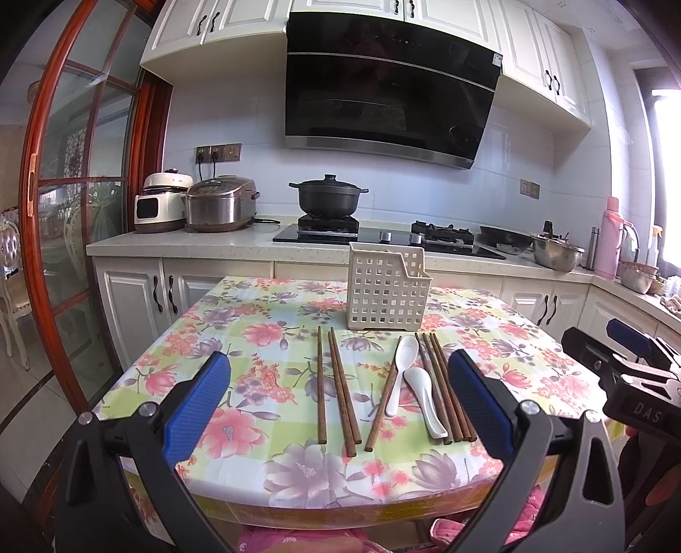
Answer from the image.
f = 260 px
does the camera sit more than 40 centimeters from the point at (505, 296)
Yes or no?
yes
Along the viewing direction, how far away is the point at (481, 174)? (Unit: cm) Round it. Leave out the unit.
121
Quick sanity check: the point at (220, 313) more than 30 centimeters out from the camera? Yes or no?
yes
